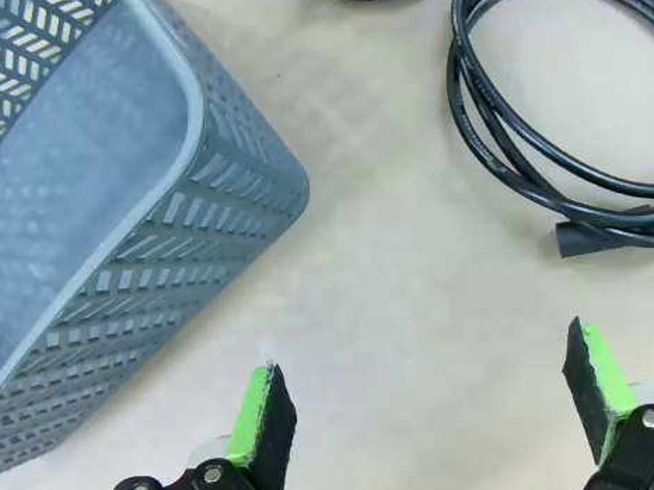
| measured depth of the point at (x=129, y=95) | 29 centimetres. |
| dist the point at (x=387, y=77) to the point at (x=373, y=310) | 12 centimetres. |
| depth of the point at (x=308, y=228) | 25 centimetres. |
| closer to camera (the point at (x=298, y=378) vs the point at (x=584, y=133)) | The point at (x=584, y=133). |
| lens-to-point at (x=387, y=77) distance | 25 centimetres. |
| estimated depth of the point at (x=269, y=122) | 26 centimetres. |
